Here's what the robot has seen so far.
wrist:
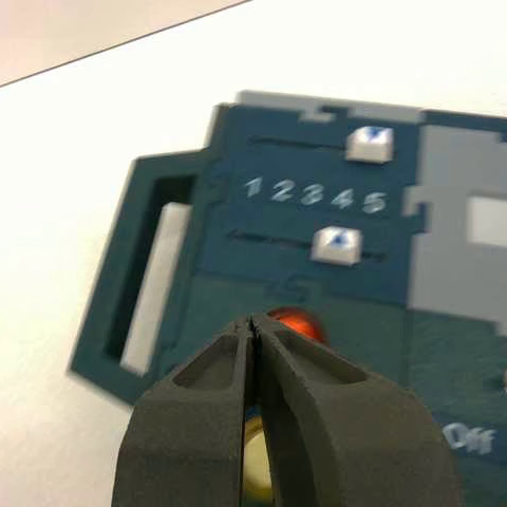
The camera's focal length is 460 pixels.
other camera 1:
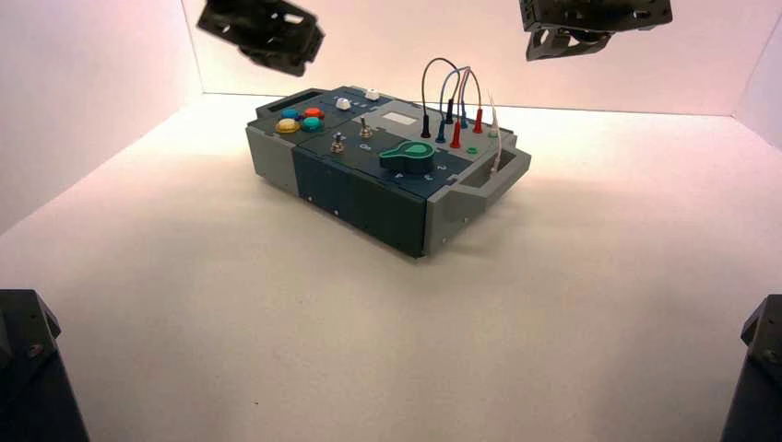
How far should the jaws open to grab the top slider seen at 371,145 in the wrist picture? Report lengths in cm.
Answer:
2.3 centimetres.
